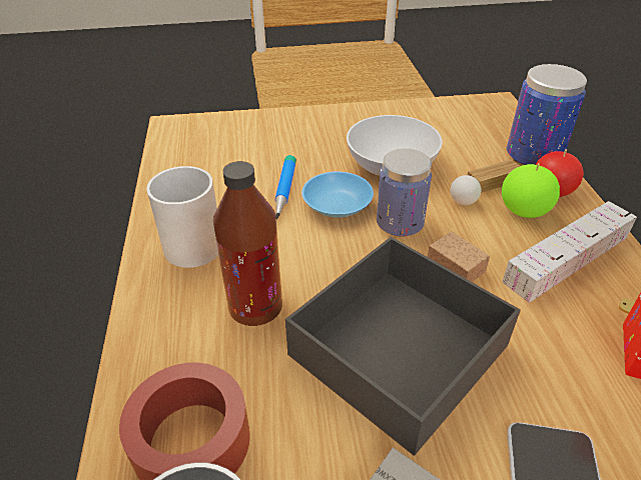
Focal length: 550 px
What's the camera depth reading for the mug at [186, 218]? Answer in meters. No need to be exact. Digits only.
0.64
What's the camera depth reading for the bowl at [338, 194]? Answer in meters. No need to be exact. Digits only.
0.80
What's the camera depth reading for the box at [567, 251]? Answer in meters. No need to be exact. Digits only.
0.66
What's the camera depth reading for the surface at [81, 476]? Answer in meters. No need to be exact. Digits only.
0.49
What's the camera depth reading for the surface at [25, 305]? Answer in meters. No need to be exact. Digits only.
1.46
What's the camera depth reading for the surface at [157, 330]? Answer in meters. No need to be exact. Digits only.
0.62
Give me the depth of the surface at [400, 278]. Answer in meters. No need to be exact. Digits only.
0.67
